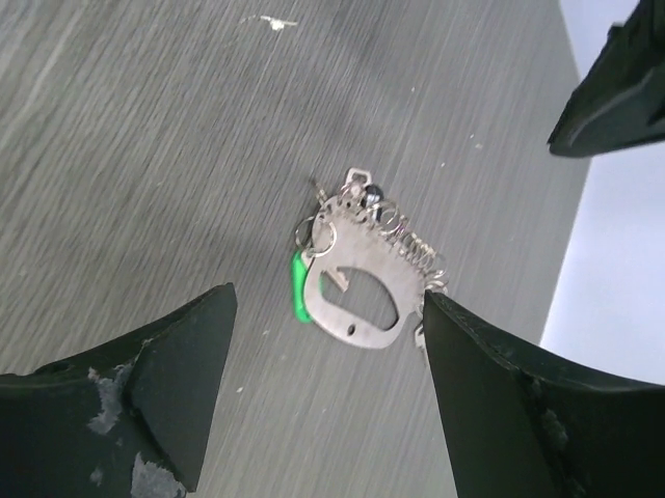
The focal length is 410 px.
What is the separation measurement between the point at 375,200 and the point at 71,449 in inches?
9.48

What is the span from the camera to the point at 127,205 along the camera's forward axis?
170 mm

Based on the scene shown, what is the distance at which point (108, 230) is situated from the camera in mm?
167

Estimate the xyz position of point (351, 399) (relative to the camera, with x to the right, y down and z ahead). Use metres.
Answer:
(0.013, 0.113, 0.303)

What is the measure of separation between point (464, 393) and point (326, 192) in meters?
0.172

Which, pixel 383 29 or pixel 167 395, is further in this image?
pixel 383 29

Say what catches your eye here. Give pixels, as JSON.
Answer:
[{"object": "keyring", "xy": [363, 280]}]

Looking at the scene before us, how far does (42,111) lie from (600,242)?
0.738 m

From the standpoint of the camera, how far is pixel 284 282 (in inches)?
9.38

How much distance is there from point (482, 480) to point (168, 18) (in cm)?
19.9

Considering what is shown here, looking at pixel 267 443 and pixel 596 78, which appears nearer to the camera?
pixel 596 78

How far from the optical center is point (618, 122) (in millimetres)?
135

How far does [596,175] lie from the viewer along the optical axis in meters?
0.695

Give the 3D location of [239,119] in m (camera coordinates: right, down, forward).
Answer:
(-0.047, -0.064, 0.202)

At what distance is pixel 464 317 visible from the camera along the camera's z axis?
0.111 m

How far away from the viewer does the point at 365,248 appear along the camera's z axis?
0.917 feet

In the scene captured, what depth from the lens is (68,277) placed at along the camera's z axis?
0.519ft
